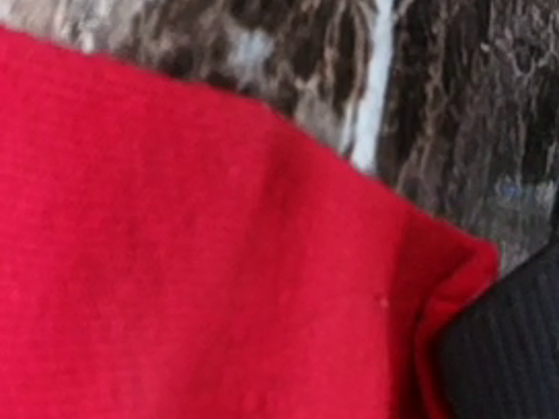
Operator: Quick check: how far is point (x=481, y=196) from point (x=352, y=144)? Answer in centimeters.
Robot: 3.9cm
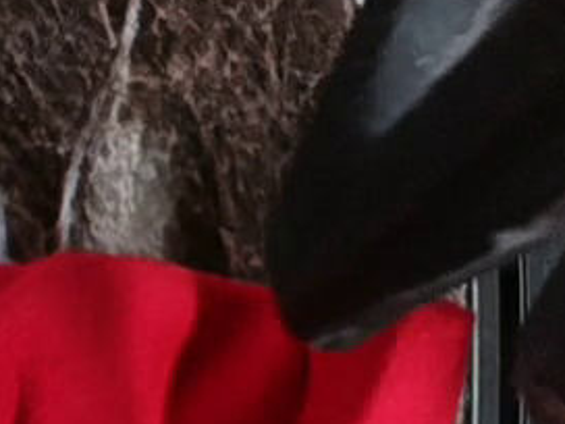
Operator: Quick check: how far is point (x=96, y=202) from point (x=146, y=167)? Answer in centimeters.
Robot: 0.8cm
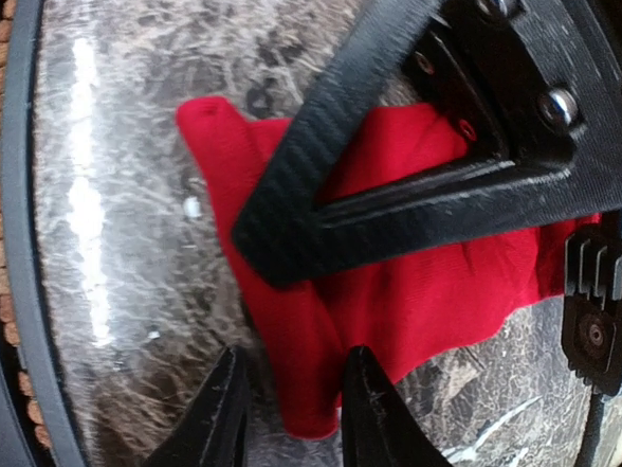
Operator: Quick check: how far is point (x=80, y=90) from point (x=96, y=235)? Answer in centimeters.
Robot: 3.8cm
